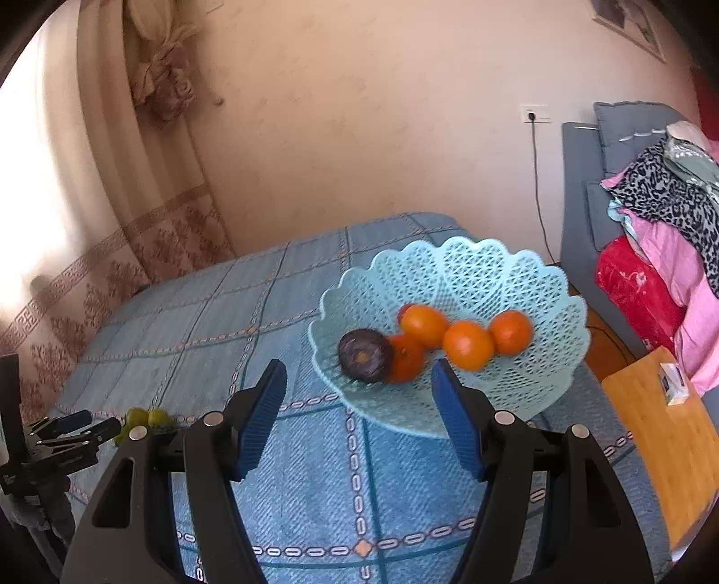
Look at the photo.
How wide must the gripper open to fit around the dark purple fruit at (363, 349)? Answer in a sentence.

The physical width of the dark purple fruit at (363, 349) comes out to 3.8 centimetres.

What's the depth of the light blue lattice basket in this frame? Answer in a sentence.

Looking through the camera, the light blue lattice basket is about 26.9 centimetres away.

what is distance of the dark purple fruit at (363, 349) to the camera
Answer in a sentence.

From the viewpoint of this photo, the dark purple fruit at (363, 349) is 18.5 centimetres away.

